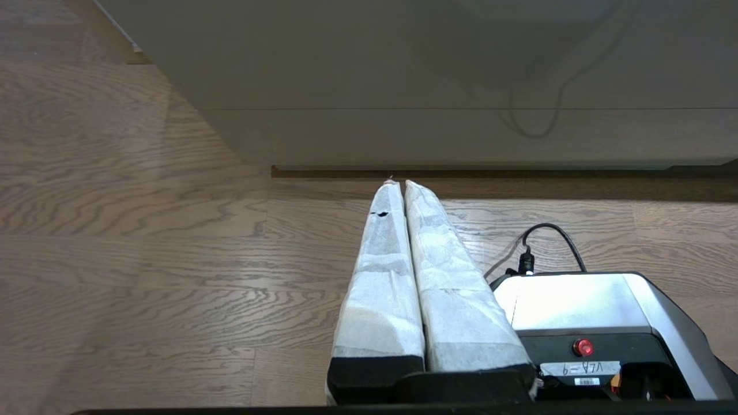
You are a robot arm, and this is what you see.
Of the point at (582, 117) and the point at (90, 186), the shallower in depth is the point at (582, 117).
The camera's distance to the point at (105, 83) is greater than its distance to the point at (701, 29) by 602 mm.
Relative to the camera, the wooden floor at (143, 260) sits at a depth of 931 mm.
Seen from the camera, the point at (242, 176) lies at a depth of 981 mm.
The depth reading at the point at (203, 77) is 545 mm.
